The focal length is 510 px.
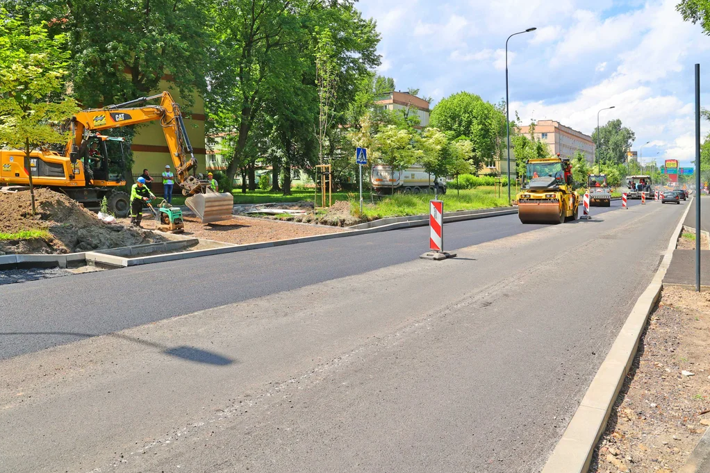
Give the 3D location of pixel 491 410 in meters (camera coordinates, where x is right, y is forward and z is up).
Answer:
(1.00, 3.72, -1.28)

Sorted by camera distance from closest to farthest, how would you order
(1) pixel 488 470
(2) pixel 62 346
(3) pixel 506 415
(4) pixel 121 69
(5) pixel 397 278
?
(1) pixel 488 470 < (3) pixel 506 415 < (2) pixel 62 346 < (5) pixel 397 278 < (4) pixel 121 69

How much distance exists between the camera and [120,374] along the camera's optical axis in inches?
172

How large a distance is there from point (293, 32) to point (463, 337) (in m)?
28.1

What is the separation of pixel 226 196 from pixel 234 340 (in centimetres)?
1181

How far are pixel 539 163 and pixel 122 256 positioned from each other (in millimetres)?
18092

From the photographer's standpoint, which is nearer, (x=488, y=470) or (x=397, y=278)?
(x=488, y=470)

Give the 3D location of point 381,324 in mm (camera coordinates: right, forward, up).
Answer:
(312, 5926, -1025)

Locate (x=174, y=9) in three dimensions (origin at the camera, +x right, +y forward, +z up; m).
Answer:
(-8.68, 24.27, 10.93)

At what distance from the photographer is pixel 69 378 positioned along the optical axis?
427 centimetres

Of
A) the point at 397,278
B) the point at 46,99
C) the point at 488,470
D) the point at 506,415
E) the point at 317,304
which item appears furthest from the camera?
the point at 46,99

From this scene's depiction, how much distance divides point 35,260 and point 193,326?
5871 mm

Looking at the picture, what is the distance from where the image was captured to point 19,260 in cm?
953

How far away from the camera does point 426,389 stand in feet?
13.3

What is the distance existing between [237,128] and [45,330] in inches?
1375

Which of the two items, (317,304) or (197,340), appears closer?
(197,340)

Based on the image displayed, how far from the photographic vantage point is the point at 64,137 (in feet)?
40.5

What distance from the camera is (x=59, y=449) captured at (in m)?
3.13

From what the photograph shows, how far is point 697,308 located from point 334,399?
5577 millimetres

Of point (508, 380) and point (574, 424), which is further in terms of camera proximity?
point (508, 380)

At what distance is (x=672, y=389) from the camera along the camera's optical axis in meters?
4.27

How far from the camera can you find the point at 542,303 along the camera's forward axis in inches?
274

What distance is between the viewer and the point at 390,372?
14.5 ft
